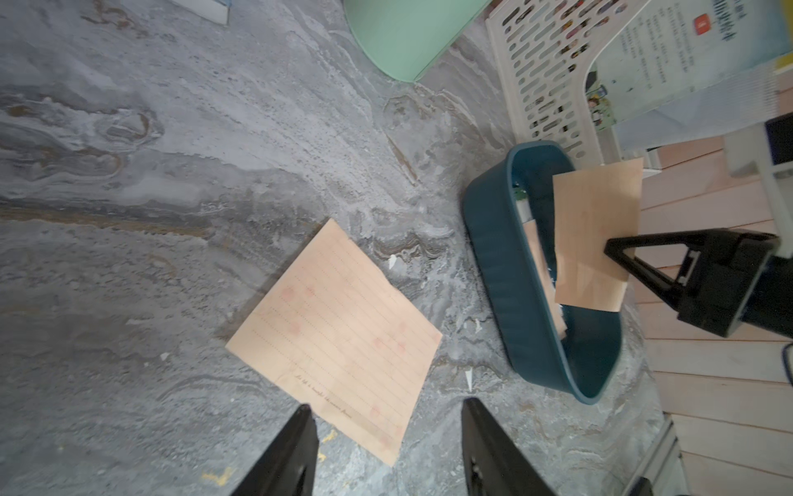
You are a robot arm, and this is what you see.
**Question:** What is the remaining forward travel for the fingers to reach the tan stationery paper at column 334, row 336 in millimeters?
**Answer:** Looks like 87 millimetres.

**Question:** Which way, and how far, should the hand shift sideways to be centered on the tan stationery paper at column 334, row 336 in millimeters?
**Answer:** Probably 38 millimetres left.

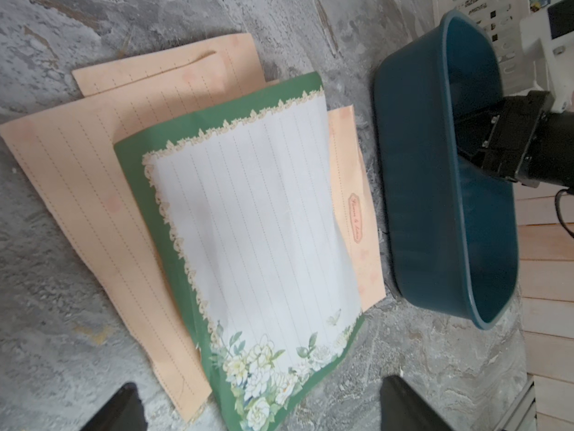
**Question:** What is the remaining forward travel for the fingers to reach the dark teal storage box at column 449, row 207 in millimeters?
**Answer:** Looks like 141 millimetres.

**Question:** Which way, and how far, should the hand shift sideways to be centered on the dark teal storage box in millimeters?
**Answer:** Probably 136 millimetres right.

